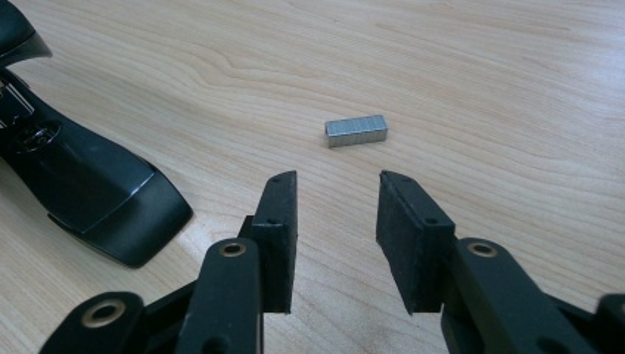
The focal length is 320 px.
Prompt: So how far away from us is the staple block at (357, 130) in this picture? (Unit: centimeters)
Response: It's roughly 18.3cm from the lens.

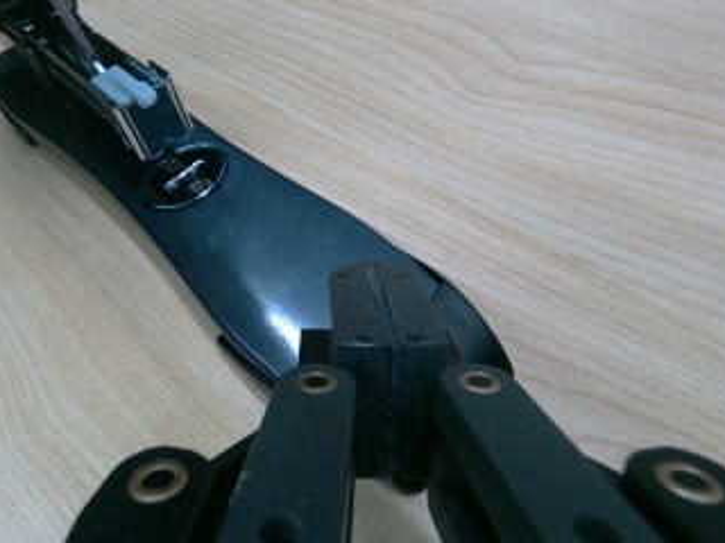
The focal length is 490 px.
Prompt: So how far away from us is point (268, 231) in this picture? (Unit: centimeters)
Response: It's roughly 13.5cm from the lens.

